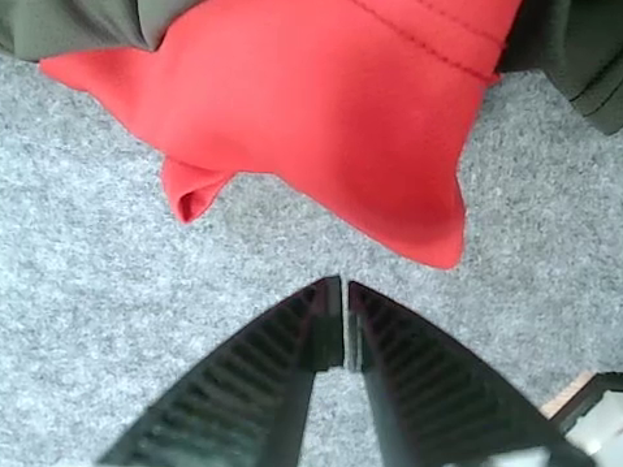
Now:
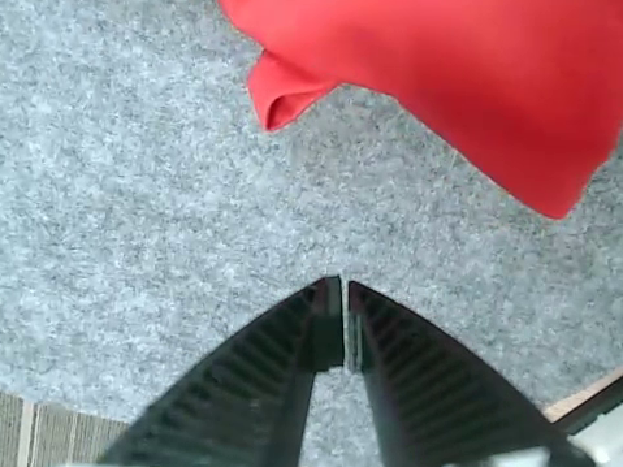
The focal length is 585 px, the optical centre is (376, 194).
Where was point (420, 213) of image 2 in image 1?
[359, 261]
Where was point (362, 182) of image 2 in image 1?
[298, 243]
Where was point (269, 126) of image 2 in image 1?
[188, 218]
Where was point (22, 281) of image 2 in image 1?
[15, 386]
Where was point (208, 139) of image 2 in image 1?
[148, 230]
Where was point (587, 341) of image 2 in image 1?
[546, 352]
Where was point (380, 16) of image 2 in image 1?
[231, 125]
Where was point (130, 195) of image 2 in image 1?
[91, 293]
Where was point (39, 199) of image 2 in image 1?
[11, 311]
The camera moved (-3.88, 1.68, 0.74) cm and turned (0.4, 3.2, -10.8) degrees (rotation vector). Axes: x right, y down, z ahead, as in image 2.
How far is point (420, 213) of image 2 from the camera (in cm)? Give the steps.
Match in image 1: (359, 261)
Lens distortion: small
Corrected for the turn = (359, 261) rotated by (-0.4, -3.2, 10.8) degrees = (314, 258)
Parallax in x = 314 − 420 = -106 px
Pixels from centre = 314 − 376 = -62 px
Depth = (focal length × move right − pixels from centre × move ahead) ÷ parallax = (585 × (-3.88) − (-62) × 0.74) ÷ (-106) = (-2269.8 − (-45.88)) ÷ (-106) = -2223.92 ÷ (-106) = 21.0 cm
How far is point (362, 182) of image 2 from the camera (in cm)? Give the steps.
Match in image 1: (298, 243)
Lens distortion: small
Corrected for the turn = (298, 243) rotated by (-0.4, -3.2, 10.8) degrees = (256, 229)
Parallax in x = 256 − 362 = -106 px
Pixels from centre = 256 − 376 = -120 px
Depth = (focal length × move right − pixels from centre × move ahead) ÷ parallax = (585 × (-3.88) − (-120) × 0.74) ÷ (-106) = (-2269.8 − (-88.8)) ÷ (-106) = -2181 ÷ (-106) = 20.6 cm
